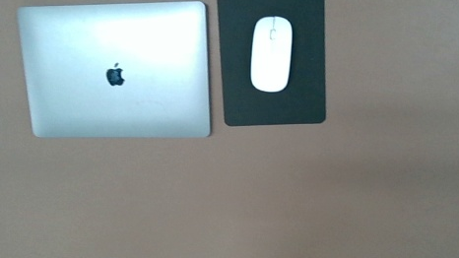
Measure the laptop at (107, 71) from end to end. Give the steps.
Physical span ≈ 30.5 cm
Edges: (24, 74), (207, 68)
Span in the image = sqrt((207 - 24)^2 + (74 - 68)^2) = 183 px
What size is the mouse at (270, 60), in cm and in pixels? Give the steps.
Physical span ≈ 11.5 cm
Edges: (268, 92), (273, 16)
Span in the image = sqrt((273 - 268)^2 + (92 - 16)^2) = 76 px
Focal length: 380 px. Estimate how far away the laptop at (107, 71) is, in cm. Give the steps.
Distance = focal length * physical span / span in the image = 380 * 30.5 / 183 = 63.3 cm
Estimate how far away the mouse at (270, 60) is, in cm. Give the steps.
Distance = focal length * physical span / span in the image = 380 * 11.5 / 76 = 57.5 cm
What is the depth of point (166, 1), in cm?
59.0
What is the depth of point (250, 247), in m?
0.663
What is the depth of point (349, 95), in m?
0.602
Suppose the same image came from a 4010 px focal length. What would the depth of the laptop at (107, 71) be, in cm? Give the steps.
Distance = focal length * physical span / span in the image = 4010 * 30.5 / 183 = 668.3 cm
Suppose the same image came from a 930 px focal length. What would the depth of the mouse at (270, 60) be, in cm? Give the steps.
Distance = focal length * physical span / span in the image = 930 * 11.5 / 76 = 140.7 cm
